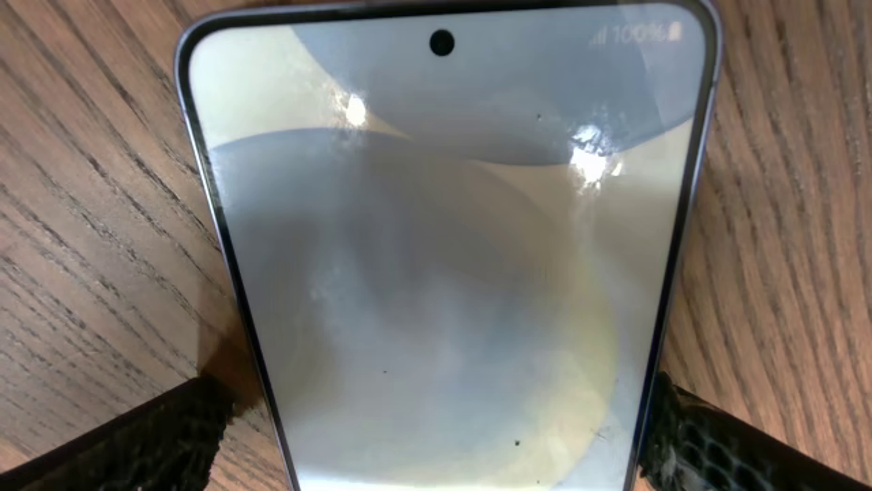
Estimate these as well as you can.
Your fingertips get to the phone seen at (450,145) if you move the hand zero centimetres right, six centimetres up and zero centimetres back.
